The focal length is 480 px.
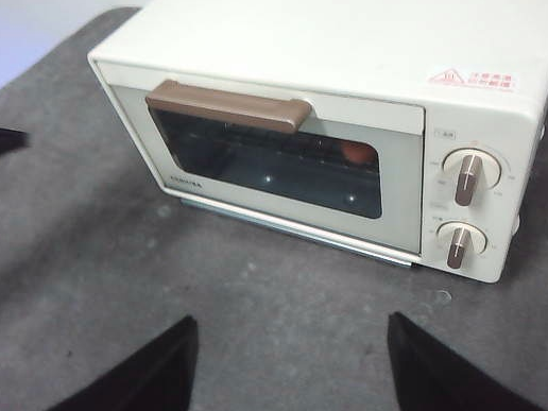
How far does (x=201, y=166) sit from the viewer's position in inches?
20.26

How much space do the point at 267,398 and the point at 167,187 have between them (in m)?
0.26

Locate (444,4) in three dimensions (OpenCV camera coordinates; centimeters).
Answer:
(12.8, -15.0, 35.9)

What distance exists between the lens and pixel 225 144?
53.3 cm

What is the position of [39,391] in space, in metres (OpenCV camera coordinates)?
(-0.211, 0.168, 0.439)

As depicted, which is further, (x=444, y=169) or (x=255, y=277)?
(x=255, y=277)

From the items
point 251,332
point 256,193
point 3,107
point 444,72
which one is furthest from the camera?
point 3,107

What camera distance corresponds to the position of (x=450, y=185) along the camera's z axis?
13.01 inches

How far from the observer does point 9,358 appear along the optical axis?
0.47 m

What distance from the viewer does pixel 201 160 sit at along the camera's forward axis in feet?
1.71

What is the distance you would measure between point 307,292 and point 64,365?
23.6cm

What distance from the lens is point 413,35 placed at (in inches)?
13.37

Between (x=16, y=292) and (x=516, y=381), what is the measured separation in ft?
1.62

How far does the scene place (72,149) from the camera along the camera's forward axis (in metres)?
0.69

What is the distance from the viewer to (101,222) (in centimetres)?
57.5

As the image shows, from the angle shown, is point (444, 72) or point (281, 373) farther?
point (281, 373)

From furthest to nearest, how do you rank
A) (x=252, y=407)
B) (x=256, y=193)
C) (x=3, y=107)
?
(x=3, y=107) → (x=256, y=193) → (x=252, y=407)

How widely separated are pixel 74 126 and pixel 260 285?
1.404ft

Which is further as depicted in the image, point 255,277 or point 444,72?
point 255,277

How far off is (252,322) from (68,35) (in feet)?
2.74

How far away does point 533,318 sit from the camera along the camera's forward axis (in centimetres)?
39.2

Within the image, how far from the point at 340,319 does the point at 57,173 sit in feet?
1.45

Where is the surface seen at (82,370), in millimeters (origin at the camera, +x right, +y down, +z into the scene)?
(-176, 151, 445)
